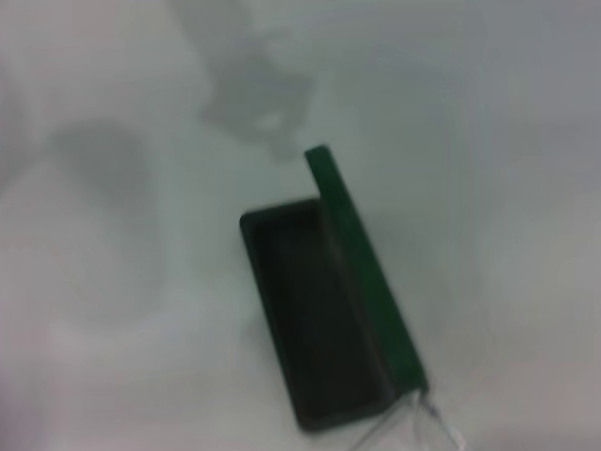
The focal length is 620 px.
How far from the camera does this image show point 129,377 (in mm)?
388

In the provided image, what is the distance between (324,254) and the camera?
42.7 centimetres

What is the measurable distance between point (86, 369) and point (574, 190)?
14.84 inches

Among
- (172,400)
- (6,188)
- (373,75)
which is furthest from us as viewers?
(373,75)

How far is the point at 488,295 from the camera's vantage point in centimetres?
42.3

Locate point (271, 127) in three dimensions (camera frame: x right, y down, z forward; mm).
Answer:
(-24, -80, 504)

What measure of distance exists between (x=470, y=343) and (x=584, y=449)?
3.46 inches

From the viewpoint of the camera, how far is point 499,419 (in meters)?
0.38

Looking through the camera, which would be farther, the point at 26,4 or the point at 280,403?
the point at 26,4

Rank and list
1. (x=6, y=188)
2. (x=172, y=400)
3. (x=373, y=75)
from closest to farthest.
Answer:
(x=172, y=400) < (x=6, y=188) < (x=373, y=75)

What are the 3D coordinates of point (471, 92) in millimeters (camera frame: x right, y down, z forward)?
(152, -118, 549)

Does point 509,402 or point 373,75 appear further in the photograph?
point 373,75

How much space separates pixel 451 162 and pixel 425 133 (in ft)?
0.12

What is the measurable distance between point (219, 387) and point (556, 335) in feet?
0.73

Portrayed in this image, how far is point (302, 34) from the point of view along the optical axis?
1.912 feet

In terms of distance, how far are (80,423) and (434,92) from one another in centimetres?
38.2

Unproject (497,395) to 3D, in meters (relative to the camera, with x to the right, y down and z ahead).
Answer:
(0.123, 0.105, 0.386)

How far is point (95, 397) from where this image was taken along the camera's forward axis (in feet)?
1.25

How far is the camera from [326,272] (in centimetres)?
42.0

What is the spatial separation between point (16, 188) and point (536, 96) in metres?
0.44

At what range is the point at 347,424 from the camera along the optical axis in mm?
374

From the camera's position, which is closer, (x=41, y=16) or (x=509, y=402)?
(x=509, y=402)

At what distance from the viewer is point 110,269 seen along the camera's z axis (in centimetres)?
42.6
